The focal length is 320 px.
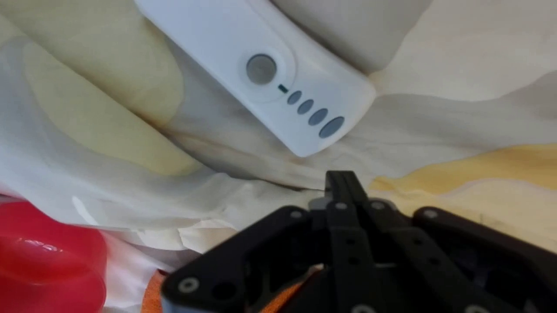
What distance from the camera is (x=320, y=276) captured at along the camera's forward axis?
9.2cm

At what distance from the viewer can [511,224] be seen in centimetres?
23.1

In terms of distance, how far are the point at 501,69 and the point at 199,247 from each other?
0.230 metres

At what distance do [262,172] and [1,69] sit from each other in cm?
14.3

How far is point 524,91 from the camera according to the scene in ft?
0.556

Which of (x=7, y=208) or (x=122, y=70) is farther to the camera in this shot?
(x=7, y=208)

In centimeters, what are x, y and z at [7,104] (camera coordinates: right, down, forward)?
(-12.4, -2.4, 14.5)

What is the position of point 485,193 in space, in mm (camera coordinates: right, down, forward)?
(133, 23, 207)

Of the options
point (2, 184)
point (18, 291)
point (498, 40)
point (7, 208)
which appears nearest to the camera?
point (498, 40)

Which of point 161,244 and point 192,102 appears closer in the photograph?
point 192,102

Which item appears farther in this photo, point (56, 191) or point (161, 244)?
point (161, 244)

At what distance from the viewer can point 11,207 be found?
0.219 m

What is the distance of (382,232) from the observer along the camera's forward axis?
0.354ft

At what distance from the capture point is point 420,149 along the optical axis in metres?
0.198

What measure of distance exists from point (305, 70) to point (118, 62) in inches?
3.89

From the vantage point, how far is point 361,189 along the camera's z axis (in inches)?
5.67

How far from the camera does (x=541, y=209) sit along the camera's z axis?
209 mm

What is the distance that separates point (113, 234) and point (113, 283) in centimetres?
6.8

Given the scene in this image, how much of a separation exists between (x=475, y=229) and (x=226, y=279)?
86 mm

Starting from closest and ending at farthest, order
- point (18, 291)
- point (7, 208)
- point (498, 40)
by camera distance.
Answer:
point (498, 40) → point (7, 208) → point (18, 291)

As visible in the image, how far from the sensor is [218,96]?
0.184 meters

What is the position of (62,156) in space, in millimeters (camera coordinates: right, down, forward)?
(-106, 0, 156)

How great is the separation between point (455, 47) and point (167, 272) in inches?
10.73
